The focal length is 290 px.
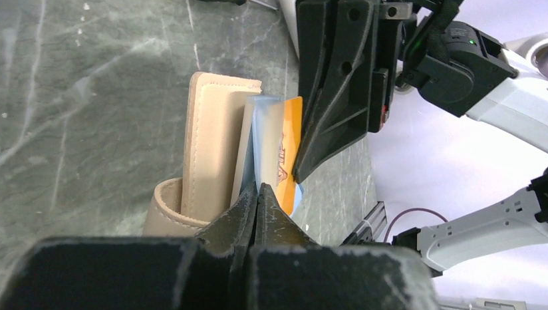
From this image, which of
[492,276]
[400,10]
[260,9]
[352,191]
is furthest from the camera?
[492,276]

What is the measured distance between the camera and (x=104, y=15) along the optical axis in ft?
0.695

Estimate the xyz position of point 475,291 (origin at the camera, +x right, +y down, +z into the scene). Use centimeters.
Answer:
(52.5, 35.6, 74.3)

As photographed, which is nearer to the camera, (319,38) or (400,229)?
(319,38)

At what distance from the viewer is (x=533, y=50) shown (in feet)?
1.064

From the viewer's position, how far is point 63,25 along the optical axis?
18.8 cm

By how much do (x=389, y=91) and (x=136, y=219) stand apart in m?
0.216

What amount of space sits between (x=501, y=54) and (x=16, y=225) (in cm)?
39.2

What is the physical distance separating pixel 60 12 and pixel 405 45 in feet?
0.877

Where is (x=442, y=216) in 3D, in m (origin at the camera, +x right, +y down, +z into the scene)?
(0.452, 0.165, 0.766)

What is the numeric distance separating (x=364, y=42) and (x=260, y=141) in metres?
0.108

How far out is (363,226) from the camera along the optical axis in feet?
2.179

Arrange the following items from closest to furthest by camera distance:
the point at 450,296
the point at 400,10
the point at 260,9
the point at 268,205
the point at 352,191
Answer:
the point at 268,205 → the point at 400,10 → the point at 260,9 → the point at 352,191 → the point at 450,296

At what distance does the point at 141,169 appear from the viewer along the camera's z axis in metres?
0.224

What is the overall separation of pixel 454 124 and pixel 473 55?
1.847ft

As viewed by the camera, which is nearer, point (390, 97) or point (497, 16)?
point (390, 97)

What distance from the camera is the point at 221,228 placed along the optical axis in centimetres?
8.6

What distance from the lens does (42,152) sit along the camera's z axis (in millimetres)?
171

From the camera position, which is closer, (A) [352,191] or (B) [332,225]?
(B) [332,225]

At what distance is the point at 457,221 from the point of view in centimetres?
46.1

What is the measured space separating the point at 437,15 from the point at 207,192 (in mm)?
238

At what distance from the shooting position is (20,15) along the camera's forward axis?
0.170 m

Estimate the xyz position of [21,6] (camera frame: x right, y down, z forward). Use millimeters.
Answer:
(-152, -90, 171)
